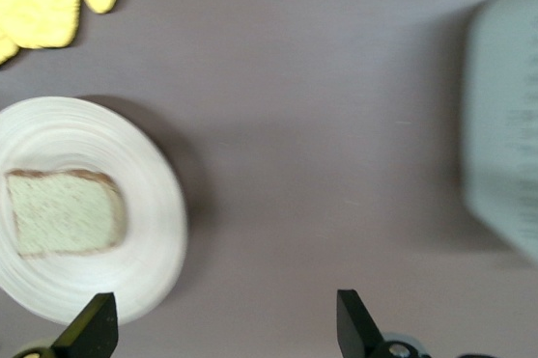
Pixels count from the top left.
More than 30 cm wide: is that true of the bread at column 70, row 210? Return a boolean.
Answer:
false
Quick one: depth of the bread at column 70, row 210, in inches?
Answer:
Its depth is about 18.1 in.
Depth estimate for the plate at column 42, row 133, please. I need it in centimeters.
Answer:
About 44.6 cm from the camera.
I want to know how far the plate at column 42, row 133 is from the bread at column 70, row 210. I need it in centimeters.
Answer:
Straight line: 10.0 cm.
